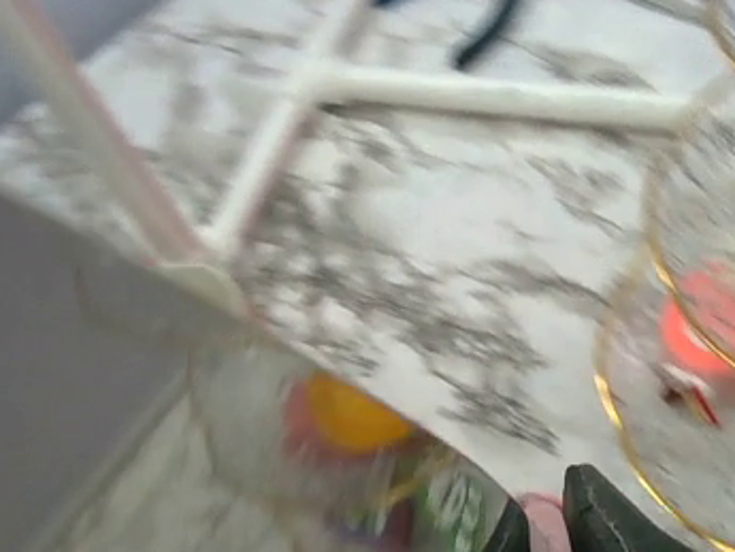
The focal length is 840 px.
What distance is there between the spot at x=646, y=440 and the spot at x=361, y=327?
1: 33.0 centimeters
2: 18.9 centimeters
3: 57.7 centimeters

2

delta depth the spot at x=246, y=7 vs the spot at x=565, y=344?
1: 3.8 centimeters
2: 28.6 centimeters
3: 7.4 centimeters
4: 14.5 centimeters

2

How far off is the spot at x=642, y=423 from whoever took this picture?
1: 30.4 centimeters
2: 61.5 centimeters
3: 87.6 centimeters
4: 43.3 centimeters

4

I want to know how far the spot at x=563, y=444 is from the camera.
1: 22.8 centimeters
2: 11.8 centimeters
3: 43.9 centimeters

3

